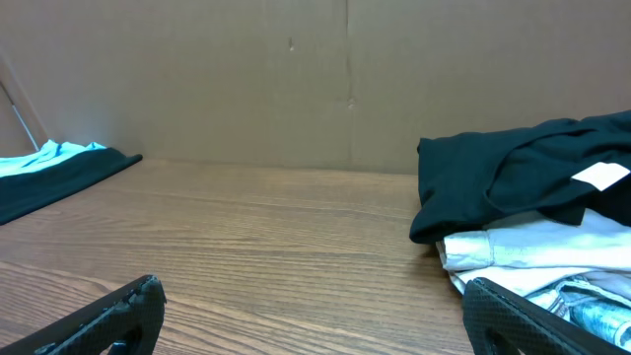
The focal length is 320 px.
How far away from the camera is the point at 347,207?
51.7 centimetres

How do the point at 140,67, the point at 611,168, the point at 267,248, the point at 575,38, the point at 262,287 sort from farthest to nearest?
the point at 140,67 > the point at 575,38 > the point at 267,248 > the point at 262,287 > the point at 611,168

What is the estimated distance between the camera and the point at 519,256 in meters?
0.289

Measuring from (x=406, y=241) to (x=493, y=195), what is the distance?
0.489ft

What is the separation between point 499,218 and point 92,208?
621mm

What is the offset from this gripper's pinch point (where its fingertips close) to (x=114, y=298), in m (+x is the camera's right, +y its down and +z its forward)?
(-0.047, -0.006, -0.020)

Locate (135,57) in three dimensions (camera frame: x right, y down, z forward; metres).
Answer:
(-0.363, -0.243, 0.651)

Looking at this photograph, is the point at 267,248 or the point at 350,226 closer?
the point at 267,248

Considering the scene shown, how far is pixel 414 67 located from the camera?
53.6 centimetres

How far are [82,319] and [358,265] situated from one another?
349 millimetres

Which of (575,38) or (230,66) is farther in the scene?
(230,66)

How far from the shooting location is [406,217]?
0.480 m

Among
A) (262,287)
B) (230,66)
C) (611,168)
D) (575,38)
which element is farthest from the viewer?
(230,66)

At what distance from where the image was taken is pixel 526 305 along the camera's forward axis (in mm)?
72

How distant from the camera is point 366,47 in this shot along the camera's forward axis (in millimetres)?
539

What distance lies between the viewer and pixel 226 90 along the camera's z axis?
63.4 centimetres

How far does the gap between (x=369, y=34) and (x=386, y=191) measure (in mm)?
267

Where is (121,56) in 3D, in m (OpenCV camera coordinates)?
(-0.396, -0.248, 0.658)

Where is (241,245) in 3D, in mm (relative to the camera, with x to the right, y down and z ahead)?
(-98, 95, 439)

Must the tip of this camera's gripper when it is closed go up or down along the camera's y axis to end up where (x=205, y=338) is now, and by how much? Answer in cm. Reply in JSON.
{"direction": "down", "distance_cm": 12.1}

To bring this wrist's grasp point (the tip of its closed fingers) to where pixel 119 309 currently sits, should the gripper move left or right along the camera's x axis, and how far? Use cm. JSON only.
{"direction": "left", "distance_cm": 4.5}

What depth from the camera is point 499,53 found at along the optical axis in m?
0.497

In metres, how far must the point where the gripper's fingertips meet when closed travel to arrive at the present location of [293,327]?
0.245

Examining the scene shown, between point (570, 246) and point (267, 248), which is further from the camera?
point (267, 248)

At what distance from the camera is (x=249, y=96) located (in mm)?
629

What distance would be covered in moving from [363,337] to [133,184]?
55.3 centimetres

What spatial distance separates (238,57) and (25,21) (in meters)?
0.494
